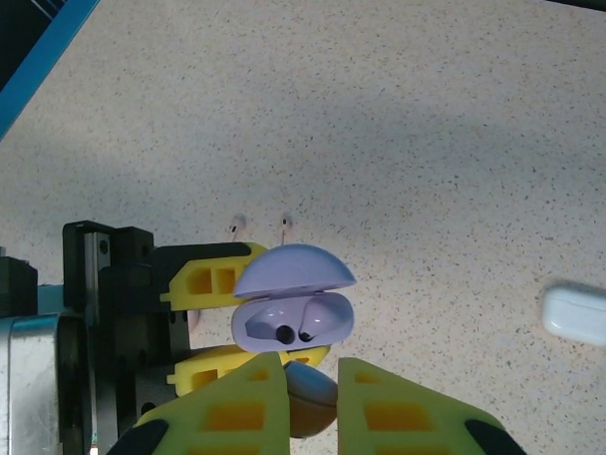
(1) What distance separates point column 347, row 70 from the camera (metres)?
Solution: 0.487 metres
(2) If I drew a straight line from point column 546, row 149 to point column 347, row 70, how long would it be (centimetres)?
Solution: 24.5 centimetres
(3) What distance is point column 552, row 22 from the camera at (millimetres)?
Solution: 450 millimetres
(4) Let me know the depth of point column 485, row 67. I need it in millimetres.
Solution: 450 millimetres
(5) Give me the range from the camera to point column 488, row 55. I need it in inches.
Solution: 17.9 inches
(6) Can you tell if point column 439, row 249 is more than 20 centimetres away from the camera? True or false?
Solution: true
